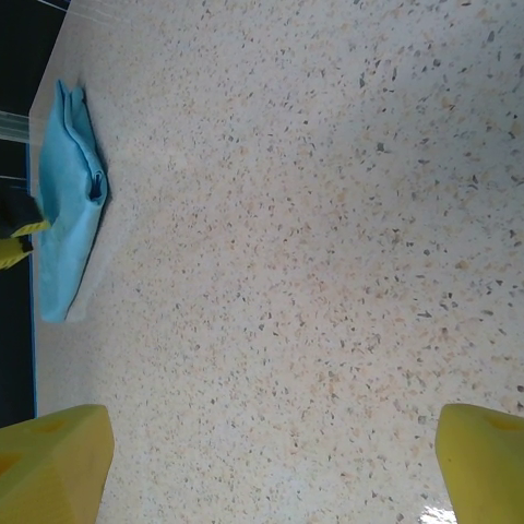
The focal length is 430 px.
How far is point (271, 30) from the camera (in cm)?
22.7
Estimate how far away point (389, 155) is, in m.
0.168
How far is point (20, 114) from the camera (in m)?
0.820
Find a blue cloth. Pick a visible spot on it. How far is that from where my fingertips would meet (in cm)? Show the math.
Where the fingertips would meet: at (273, 425), depth ≈ 9.3 cm
Blue cloth: at (72, 175), depth ≈ 45.3 cm
Ahead = object depth - fingertip depth = 45.3 - 9.3 = 36.0 cm
Right of the fingertips ≈ -20.9 cm
Down from the fingertips ≈ -13.2 cm
Total distance = √(ahead² + right² + down²) = √(36.0² + (-20.9)² + (-13.2)²) = 43.7 cm
